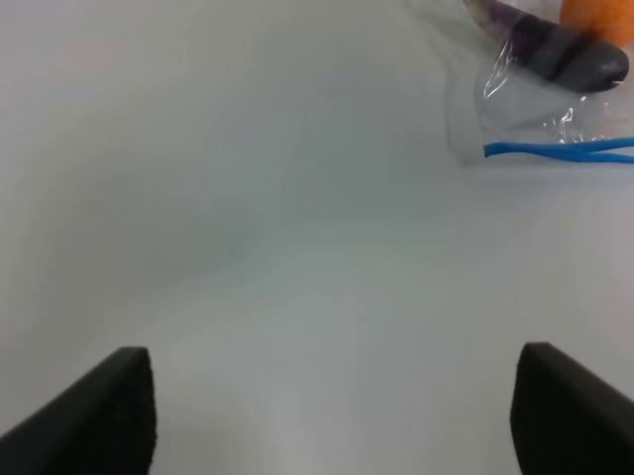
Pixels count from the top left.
the depth at the point at (418,370) in cm?
Answer:
40.4 cm
the depth at the point at (93,227) in cm?
Answer:
47.0 cm
the depth at the point at (392,68) in cm?
Answer:
59.0 cm
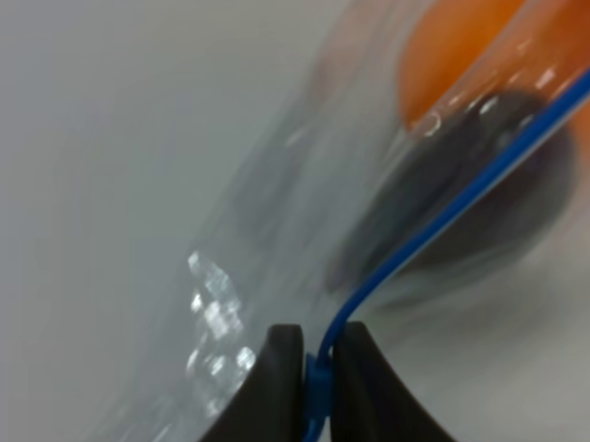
the depth at the point at (36,275) in cm?
Answer:
31.3 cm
the depth at the point at (484,407) in cm?
Answer:
22.0 cm
the depth at the point at (71,380) in cm?
Answer:
30.5 cm
